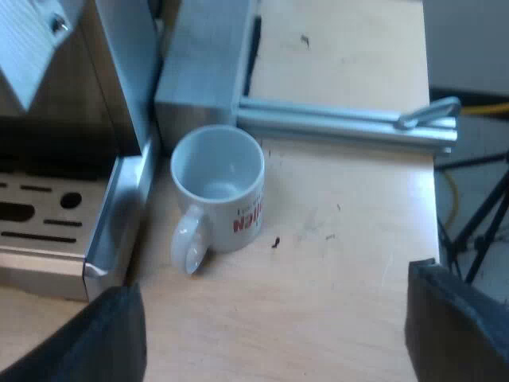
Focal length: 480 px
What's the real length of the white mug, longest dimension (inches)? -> 4.8
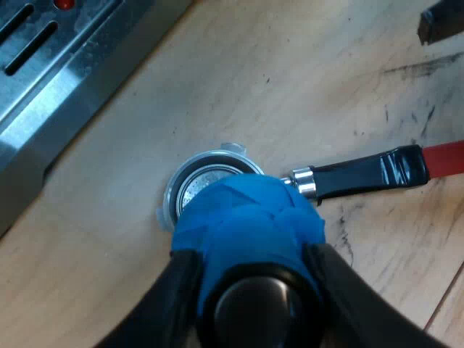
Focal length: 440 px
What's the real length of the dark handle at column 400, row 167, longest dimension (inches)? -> 2.6
